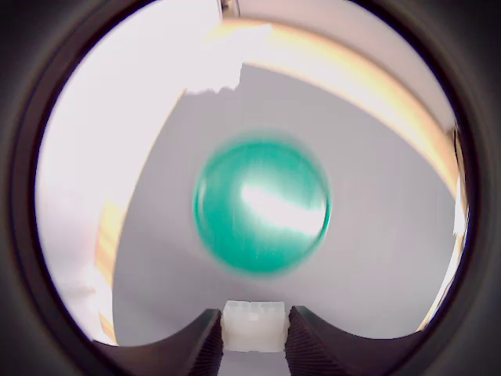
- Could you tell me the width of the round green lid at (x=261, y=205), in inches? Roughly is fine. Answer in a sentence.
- From the image, the width of the round green lid at (x=261, y=205) is estimated at 3 in.
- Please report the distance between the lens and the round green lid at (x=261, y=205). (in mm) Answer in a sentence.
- Seen from the camera, the round green lid at (x=261, y=205) lies at a depth of 137 mm.
